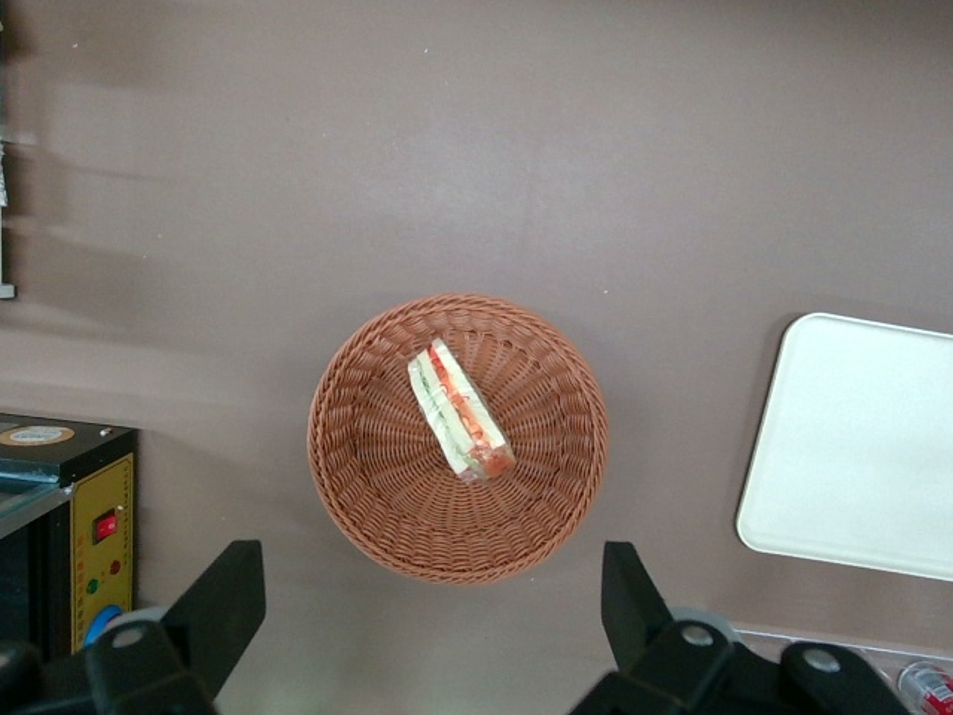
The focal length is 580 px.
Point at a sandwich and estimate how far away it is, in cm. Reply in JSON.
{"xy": [459, 414], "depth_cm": 51.2}
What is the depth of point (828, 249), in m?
0.580
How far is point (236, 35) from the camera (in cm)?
54.9
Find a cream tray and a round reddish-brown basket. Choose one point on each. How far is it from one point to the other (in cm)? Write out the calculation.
Cream tray: pixel (864, 449), depth ≈ 61.3 cm
Round reddish-brown basket: pixel (358, 477), depth ≈ 60.1 cm
Difference across the image ≈ 53.8 cm
Depth difference = 61.3 - 60.1 = 1.2 cm
Straight-line distance = √(difference across the image² + depth difference²) = √(53.8² + 1.2²) = 53.8 cm
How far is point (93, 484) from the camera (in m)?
0.544
